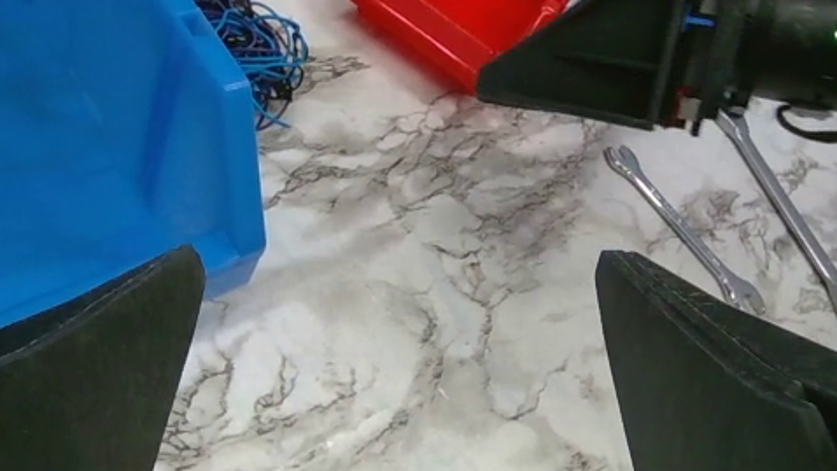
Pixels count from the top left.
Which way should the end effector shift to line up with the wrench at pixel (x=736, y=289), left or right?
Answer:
Right
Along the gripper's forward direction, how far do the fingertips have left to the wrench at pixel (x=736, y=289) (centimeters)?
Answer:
15.7cm
